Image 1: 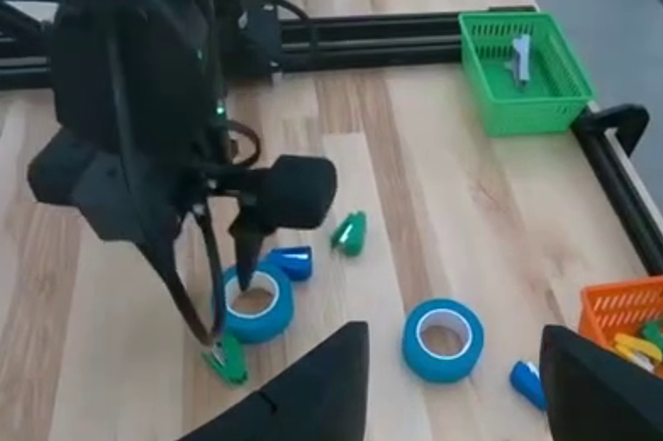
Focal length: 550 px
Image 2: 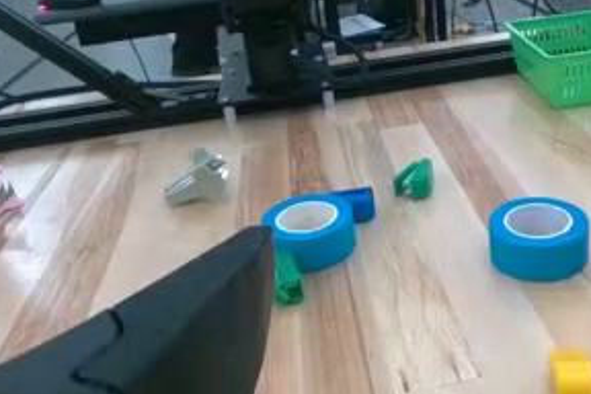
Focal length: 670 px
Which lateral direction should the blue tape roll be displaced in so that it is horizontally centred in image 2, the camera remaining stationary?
left

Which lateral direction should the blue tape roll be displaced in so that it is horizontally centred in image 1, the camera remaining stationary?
left

